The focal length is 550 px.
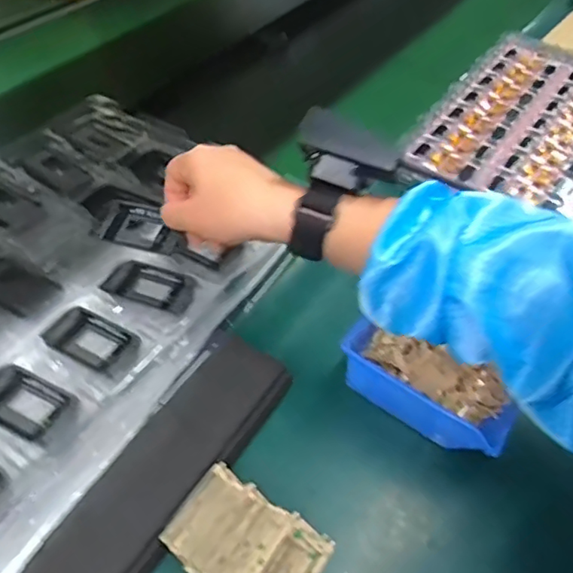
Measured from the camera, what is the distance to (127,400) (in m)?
0.41

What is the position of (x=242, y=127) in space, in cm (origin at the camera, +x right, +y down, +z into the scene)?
(-7.9, -29.7, 101.0)

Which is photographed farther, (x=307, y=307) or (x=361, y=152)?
(x=307, y=307)

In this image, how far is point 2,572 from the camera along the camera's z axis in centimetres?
35.1

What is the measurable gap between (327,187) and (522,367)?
6.26 inches

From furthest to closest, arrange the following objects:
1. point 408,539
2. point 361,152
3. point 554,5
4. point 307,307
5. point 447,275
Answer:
point 554,5, point 307,307, point 408,539, point 361,152, point 447,275

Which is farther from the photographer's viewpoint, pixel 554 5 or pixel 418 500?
pixel 554 5

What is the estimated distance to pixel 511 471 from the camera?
0.40 m

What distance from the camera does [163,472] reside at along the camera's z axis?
38.0cm

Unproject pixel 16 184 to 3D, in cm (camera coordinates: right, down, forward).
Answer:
(-25.8, -9.9, 54.7)

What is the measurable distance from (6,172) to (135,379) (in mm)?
278

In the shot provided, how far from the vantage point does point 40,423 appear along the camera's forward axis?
0.39 m

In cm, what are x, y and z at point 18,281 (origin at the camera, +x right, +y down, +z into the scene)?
(-21.7, -0.6, 47.0)

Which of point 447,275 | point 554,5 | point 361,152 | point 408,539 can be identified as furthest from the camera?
point 554,5

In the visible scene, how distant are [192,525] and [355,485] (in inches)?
4.50

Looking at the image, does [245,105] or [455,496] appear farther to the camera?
[245,105]

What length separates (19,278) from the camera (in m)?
0.47

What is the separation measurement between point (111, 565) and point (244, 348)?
6.36 inches

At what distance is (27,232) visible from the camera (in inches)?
20.19

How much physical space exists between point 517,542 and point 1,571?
32.7cm

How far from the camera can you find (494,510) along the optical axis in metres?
0.39

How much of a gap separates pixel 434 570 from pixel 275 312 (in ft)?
0.77

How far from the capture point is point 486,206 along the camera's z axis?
310 mm
